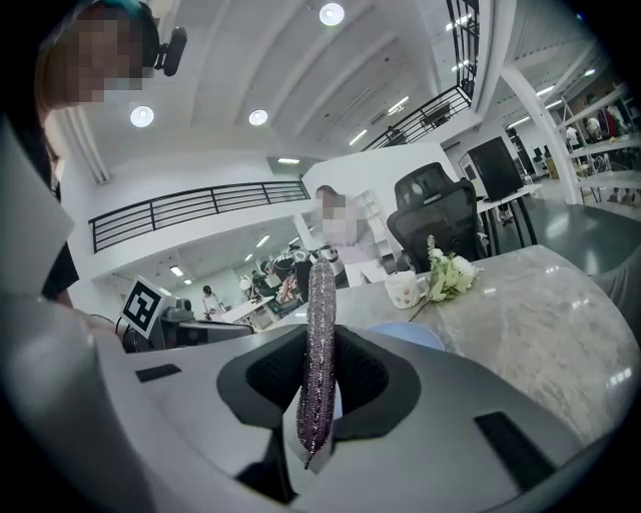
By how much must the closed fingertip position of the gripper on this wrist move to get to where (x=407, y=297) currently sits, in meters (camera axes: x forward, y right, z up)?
(0.301, 0.260, -0.082)

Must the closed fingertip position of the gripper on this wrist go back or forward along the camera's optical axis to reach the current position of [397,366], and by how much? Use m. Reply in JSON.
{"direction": "back", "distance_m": 0.052}

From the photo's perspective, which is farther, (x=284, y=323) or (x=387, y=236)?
(x=387, y=236)

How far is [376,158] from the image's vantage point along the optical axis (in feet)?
10.82

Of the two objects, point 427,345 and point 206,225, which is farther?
point 206,225

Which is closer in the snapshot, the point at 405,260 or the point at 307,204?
the point at 405,260

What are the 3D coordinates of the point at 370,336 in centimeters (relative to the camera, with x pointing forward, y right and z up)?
(8.3, 2.9, -5.1)

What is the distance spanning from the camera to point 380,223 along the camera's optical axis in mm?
3644

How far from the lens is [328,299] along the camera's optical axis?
10.2cm

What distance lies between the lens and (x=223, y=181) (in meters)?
3.33

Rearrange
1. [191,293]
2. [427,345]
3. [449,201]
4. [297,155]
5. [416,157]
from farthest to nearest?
[297,155] → [191,293] → [416,157] → [449,201] → [427,345]

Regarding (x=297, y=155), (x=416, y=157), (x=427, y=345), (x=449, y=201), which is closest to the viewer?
(x=427, y=345)

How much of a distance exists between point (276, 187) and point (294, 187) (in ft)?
2.28

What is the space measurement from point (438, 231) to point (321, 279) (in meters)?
0.88

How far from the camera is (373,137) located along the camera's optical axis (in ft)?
14.09

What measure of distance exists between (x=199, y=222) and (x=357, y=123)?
5562 mm

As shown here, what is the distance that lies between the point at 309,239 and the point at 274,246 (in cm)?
135.9

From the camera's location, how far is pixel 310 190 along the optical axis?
16.156 feet

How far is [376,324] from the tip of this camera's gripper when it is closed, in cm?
40.3

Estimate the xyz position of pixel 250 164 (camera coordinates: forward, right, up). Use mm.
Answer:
(3962, -2130, 2612)

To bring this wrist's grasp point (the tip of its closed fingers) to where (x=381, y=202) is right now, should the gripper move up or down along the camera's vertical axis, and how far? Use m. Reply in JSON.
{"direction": "up", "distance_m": 1.256}

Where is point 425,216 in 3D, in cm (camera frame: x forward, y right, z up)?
(70.0, 54.3, 18.3)

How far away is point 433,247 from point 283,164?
18.405 ft

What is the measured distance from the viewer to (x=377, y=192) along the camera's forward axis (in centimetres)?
351.1

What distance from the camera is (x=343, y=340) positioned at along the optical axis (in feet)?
0.28

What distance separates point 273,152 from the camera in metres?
4.29

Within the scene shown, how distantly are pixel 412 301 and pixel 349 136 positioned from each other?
233.15 inches
